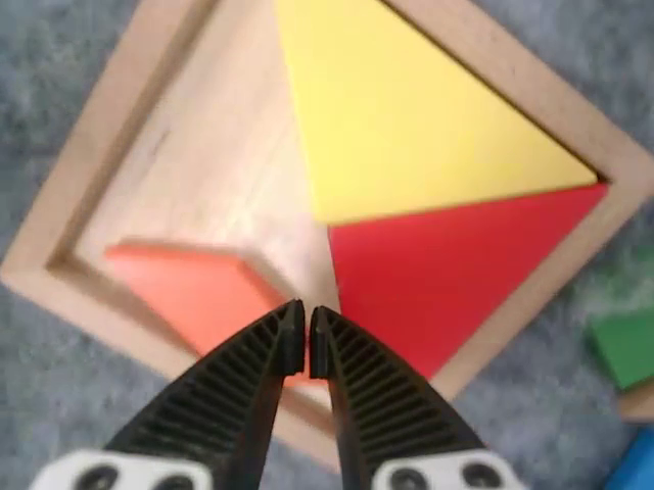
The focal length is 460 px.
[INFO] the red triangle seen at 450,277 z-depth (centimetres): 12.0
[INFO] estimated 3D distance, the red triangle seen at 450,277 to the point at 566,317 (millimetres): 42
